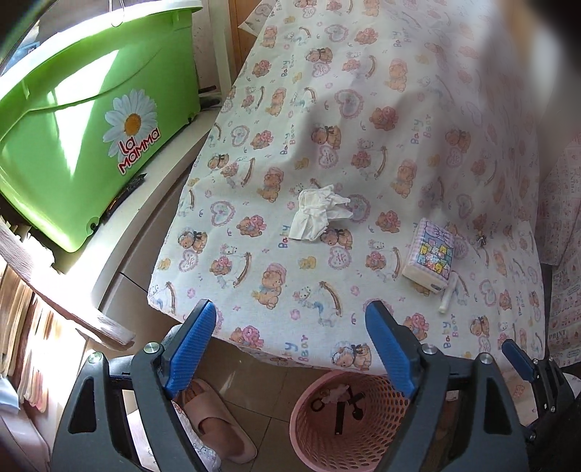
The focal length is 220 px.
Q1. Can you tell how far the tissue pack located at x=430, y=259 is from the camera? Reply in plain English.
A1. About 19.9 centimeters from the camera.

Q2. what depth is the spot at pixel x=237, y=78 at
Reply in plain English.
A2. 28.4 centimeters from the camera.

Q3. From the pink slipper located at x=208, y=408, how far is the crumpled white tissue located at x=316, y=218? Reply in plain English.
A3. Best guess: 52.4 centimeters.

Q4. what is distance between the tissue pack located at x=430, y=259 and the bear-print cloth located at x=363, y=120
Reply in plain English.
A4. Looks like 16.9 centimeters.

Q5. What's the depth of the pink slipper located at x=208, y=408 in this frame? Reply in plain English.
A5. About 41.4 centimeters from the camera.

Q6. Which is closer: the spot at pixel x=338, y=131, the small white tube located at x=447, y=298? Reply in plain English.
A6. Should be the small white tube located at x=447, y=298.

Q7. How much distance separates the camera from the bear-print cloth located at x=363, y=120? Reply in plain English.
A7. Roughly 21.5 centimeters.

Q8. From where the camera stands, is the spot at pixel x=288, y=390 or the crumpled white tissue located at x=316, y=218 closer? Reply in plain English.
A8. The crumpled white tissue located at x=316, y=218, it seems.

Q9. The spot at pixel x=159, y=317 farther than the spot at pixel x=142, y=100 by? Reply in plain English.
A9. It's 11.2 centimeters farther away.

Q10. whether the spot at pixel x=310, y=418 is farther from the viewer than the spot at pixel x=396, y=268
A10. yes

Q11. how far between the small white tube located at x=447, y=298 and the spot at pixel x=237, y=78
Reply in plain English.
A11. Best guess: 42.7 centimeters.

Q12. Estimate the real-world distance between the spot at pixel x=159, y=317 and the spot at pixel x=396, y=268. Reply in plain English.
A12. About 39.1 centimeters apart.

